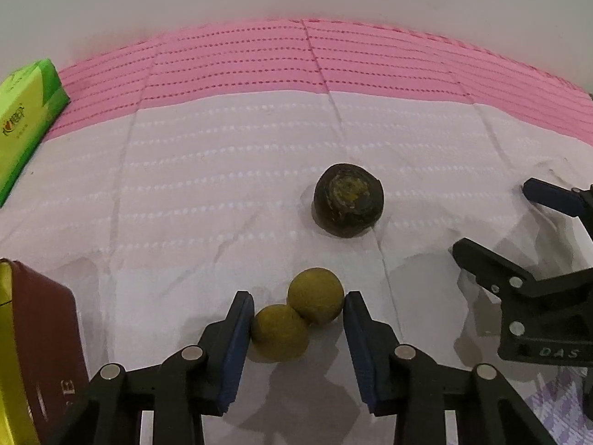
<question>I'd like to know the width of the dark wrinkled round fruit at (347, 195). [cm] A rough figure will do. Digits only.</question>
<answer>4</answer>
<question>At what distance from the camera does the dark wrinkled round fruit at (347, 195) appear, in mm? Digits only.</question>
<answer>137</answer>
